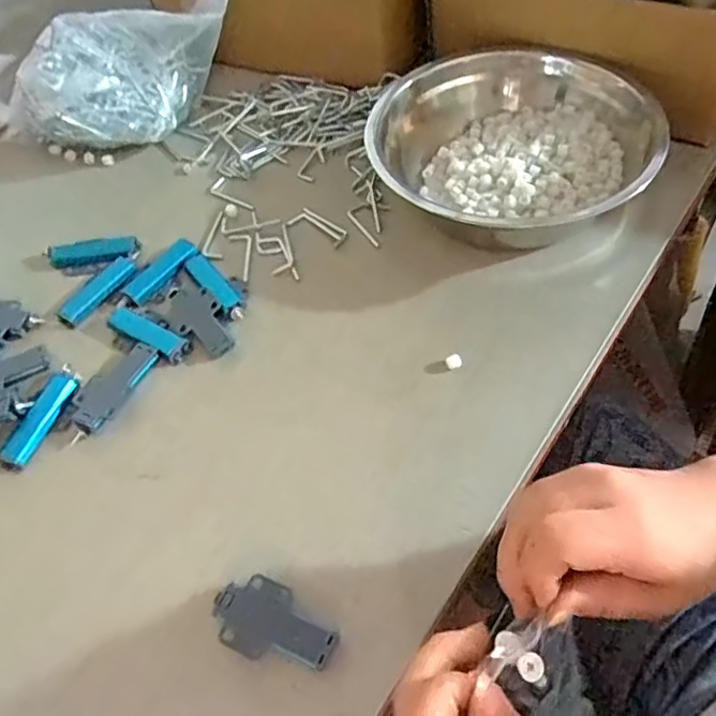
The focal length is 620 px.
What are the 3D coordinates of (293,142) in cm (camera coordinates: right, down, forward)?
(-6.7, -22.8, 65.5)

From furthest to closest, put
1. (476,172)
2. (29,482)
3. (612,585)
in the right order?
(476,172) > (29,482) > (612,585)

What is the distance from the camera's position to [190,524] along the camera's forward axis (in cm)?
42.9

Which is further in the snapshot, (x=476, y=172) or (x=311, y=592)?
(x=476, y=172)

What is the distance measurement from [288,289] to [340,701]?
31.9 cm

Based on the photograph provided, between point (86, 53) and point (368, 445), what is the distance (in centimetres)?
53.1

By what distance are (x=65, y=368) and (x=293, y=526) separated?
0.773 ft

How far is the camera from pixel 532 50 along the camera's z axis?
1.880ft

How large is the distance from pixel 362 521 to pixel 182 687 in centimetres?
14.0

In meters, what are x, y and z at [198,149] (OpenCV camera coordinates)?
(-0.169, -0.224, 0.673)

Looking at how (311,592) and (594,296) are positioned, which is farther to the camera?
(594,296)

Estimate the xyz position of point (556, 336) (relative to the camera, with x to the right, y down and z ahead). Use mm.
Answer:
(160, -18, 484)

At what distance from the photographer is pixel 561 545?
0.250 metres

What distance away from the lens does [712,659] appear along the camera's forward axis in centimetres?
45.3

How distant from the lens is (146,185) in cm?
65.8

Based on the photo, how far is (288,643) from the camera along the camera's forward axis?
1.194 ft

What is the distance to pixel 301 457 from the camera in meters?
0.438

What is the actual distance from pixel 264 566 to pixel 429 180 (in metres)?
0.372

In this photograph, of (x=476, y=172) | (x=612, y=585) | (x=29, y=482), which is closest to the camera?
(x=612, y=585)

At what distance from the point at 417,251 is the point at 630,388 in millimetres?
614

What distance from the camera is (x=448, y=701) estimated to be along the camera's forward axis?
0.793 feet

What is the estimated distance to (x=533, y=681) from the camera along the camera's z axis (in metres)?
0.265

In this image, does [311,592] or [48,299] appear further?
[48,299]
